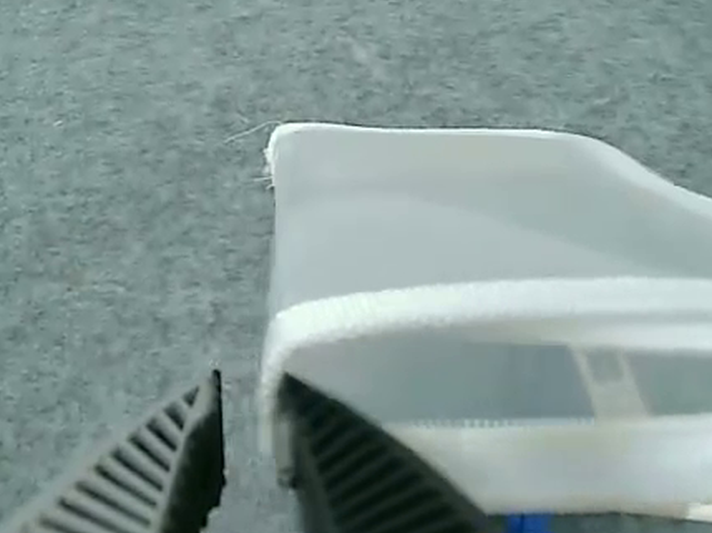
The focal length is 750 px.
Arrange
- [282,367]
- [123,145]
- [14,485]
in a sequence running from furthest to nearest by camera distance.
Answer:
[123,145] → [14,485] → [282,367]

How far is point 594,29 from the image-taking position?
0.41m

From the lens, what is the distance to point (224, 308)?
0.29 metres

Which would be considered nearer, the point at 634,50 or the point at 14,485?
the point at 14,485

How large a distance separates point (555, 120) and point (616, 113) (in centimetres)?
2.9

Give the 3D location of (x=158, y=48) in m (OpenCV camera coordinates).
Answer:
(-0.106, -0.117, 0.398)

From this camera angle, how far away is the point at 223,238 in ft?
1.01

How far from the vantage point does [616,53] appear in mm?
402

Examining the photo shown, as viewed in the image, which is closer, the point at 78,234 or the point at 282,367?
the point at 282,367

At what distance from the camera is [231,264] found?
0.981 feet

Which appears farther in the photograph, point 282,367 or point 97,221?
point 97,221

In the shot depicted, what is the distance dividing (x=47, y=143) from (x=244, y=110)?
0.10 m

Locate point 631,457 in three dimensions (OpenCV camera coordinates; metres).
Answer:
(0.046, 0.032, 0.129)

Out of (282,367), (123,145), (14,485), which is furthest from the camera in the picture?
(123,145)

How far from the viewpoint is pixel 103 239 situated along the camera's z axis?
1.015ft

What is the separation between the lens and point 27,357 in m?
0.28

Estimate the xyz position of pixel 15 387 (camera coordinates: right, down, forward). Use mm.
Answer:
(-126, 45, 269)

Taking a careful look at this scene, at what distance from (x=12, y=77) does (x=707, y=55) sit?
35.9 centimetres

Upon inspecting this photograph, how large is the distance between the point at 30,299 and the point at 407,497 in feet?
0.80

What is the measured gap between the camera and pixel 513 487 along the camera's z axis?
129 mm

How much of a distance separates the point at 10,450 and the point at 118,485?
0.18m

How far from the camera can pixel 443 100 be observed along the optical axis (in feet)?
1.26

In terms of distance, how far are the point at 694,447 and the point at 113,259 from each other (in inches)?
9.18
